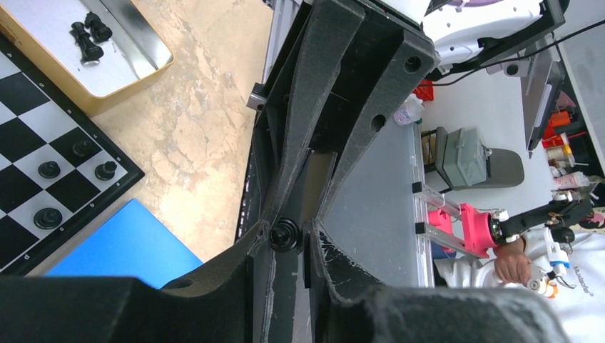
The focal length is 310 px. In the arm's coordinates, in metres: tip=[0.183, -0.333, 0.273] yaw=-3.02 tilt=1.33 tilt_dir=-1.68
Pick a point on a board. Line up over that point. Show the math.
Board: at (45, 125)
Where the gripper would land: (135, 269)
Gap right in the image ≈ -0.108 m
Gap up in the image ≈ 0.121 m
Image right, in the arm's axes = (cos(yaw), sin(yaw)) = (cos(-3.02), sin(-3.02)) = (-0.993, -0.121)
Image up, in the arm's axes = (-sin(yaw), cos(yaw)) = (0.121, -0.993)
Move = gap right × image right + gap up × image up = -0.108 × (-0.993, -0.121) + 0.121 × (0.121, -0.993) = (0.122, -0.107) m
New position = tip + move = (0.183, -0.333) + (0.122, -0.107) = (0.305, -0.440) m
Distance to move = √(0.122² + (-0.107)²) = 0.162 m
Already lined up (within 0.02 m)? 0.162 ≥ 0.02, so no
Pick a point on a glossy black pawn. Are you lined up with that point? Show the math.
Glossy black pawn: at (47, 217)
Where the gripper would land: (135, 269)
Gap right in the image ≈ -0.083 m
Gap up in the image ≈ 0.036 m
Image right, in the arm's axes = (cos(yaw), sin(yaw)) = (cos(-3.02), sin(-3.02)) = (-0.993, -0.121)
Image up, in the arm's axes = (-sin(yaw), cos(yaw)) = (0.121, -0.993)
Move = gap right × image right + gap up × image up = -0.083 × (-0.993, -0.121) + 0.036 × (0.121, -0.993) = (0.087, -0.026) m
New position = tip + move = (0.183, -0.333) + (0.087, -0.026) = (0.270, -0.359) m
Distance to move = √(0.087² + (-0.026)²) = 0.091 m
Lined up (within 0.02 m)? 0.091 ≥ 0.02, so no
